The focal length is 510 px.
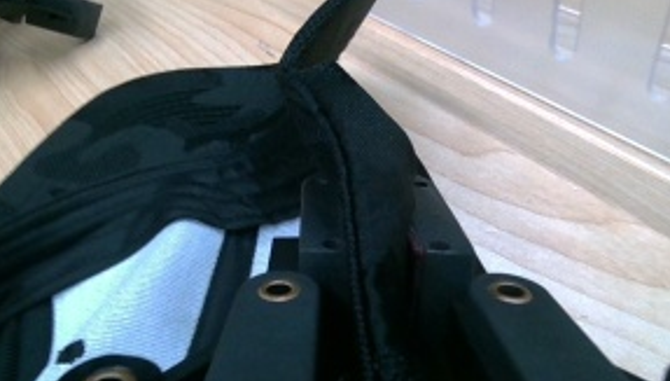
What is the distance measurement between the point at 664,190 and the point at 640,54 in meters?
0.051

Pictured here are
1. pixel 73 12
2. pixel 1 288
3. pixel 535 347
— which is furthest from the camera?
pixel 73 12

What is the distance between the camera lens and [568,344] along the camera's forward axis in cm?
6.3

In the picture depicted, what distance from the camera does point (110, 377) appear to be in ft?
0.195

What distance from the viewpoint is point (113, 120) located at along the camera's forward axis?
24.4 cm

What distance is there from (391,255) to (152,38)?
275 millimetres

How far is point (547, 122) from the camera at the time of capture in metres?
0.217

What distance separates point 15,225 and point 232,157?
0.091 m

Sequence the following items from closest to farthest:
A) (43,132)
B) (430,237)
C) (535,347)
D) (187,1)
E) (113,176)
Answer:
(535,347) → (430,237) → (113,176) → (43,132) → (187,1)

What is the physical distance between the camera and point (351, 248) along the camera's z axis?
0.082 m

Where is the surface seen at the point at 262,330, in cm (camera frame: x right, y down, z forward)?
(-0.9, 1.8, 6.5)

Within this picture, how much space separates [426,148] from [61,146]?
169mm

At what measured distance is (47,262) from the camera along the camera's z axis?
0.196m

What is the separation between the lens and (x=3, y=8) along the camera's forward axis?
0.878ft

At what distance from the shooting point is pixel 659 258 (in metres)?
0.172

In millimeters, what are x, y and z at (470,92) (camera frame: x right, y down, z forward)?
(62, -45, 235)

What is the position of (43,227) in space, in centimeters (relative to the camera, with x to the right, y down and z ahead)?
(-11.8, 1.5, 20.1)

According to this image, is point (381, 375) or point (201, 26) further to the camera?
point (201, 26)

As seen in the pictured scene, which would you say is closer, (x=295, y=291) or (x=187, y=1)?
(x=295, y=291)

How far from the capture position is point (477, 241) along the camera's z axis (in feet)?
0.613

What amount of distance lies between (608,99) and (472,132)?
52 millimetres

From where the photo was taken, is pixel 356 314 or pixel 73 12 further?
pixel 73 12

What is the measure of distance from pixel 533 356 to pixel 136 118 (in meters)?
0.223
